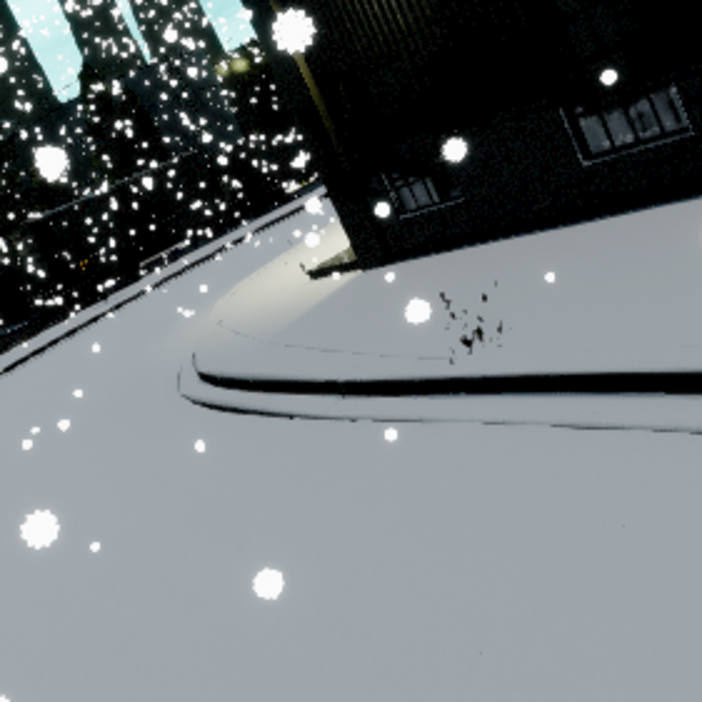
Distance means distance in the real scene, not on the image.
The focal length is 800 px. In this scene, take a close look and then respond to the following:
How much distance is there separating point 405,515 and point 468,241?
7601mm

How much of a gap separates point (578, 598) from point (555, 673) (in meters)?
0.54

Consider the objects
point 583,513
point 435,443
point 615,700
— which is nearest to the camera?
point 615,700

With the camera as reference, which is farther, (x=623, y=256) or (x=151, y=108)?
(x=151, y=108)

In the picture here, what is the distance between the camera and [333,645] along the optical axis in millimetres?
4994

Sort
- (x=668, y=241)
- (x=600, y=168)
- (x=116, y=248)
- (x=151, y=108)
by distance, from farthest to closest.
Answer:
(x=151, y=108), (x=116, y=248), (x=600, y=168), (x=668, y=241)

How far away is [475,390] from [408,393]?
87 centimetres

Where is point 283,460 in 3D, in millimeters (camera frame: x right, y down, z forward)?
(-731, 1072, 8155)

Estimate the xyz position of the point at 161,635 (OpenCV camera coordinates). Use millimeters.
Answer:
(-1406, 2036, 5836)

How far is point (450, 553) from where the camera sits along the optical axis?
215 inches

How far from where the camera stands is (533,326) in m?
8.17

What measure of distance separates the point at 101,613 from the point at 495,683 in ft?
11.8

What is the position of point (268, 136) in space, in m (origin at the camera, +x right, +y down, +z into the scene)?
(-4.97, -12.66, 45.70)

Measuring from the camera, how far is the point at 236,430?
9725 millimetres

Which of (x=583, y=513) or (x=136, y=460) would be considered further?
(x=136, y=460)

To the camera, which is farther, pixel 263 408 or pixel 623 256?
pixel 263 408

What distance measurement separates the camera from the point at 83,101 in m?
53.3

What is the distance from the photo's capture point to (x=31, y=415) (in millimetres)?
16760

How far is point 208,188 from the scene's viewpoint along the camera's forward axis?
43.0 meters

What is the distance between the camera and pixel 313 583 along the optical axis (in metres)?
5.75

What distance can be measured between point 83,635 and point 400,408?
3542 millimetres

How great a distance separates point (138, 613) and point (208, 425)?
4267 mm

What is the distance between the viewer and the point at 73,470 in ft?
36.1
